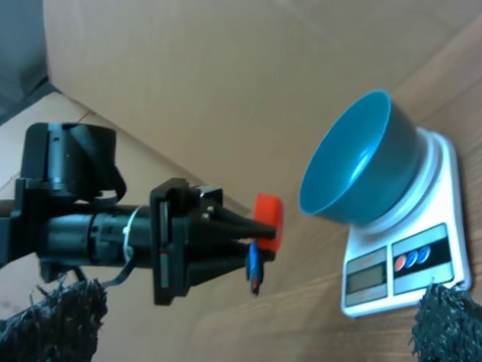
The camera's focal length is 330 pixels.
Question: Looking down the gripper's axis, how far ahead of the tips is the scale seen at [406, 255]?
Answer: The forward distance from the fingertips along the approach axis to the scale seen at [406, 255] is 187 mm.

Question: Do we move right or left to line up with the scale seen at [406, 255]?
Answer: With respect to the fingers, the scale seen at [406, 255] is located on the right.

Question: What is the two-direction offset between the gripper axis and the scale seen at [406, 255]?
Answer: To center the scale seen at [406, 255] on the tool axis, the gripper moves 137 mm to the right and 129 mm down.

